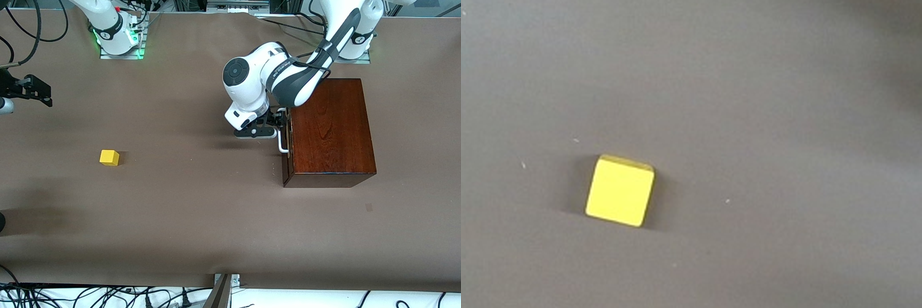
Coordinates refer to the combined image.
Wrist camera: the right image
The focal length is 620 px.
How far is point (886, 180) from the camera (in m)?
0.582
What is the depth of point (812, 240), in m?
0.592
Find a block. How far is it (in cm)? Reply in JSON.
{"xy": [617, 190], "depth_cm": 53.2}
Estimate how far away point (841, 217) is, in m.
0.588
